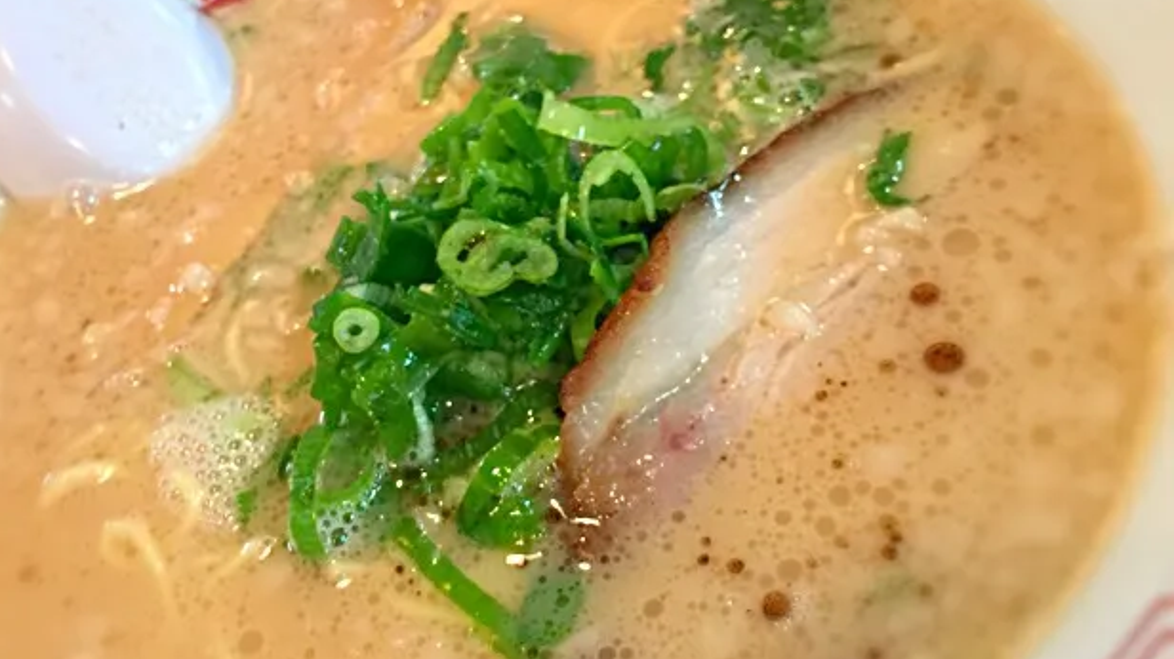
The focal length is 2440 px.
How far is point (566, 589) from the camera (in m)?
0.31
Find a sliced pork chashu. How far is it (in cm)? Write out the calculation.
Position in the image: (725, 313)
Edges: (568, 515), (885, 96)
Span in the image = √((885 - 568)² + (515 - 96)²) = 525 px
True span ≈ 6.9 cm
Distance = focal length · true span / span in the image = 2440 · 6.9 / 525 = 32.1 cm
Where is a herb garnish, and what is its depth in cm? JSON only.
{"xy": [519, 286], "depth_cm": 32.4}
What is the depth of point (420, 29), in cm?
38.6
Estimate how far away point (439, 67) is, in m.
0.38
